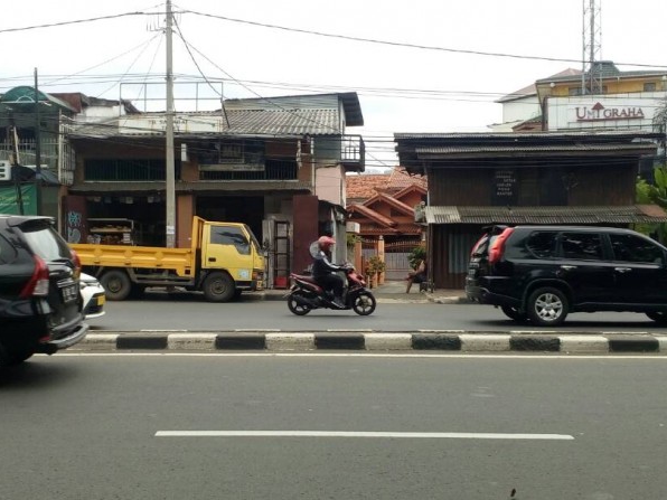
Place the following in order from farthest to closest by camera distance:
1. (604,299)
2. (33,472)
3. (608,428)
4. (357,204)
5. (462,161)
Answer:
(357,204) > (462,161) > (604,299) > (608,428) > (33,472)

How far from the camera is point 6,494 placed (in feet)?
13.4

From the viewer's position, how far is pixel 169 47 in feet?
65.3

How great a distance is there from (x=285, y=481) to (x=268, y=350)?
486cm

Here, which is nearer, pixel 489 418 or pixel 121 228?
pixel 489 418

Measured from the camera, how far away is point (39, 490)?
4141 mm

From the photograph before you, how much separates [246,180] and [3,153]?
27.4ft

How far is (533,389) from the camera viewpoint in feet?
22.9

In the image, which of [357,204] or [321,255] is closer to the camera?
[321,255]

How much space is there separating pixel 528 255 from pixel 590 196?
12.3 metres

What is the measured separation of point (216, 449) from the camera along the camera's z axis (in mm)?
4950

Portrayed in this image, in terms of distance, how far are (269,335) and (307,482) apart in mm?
5115

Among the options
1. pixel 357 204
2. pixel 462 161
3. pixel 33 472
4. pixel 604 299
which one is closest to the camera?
pixel 33 472

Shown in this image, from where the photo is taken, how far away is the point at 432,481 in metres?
4.42

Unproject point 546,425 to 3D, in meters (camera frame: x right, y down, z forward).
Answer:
(1.64, 1.36, 5.70)

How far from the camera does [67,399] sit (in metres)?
6.30

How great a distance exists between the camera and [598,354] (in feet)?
30.6

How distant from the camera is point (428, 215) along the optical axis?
22111 mm

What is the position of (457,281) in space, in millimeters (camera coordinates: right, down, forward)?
(3818, 970, 22740)

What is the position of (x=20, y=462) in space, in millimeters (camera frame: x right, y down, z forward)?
(-2028, 1380, 4621)

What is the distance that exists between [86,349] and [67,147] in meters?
16.1

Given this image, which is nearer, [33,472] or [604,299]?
[33,472]

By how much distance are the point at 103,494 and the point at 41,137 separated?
2201 centimetres
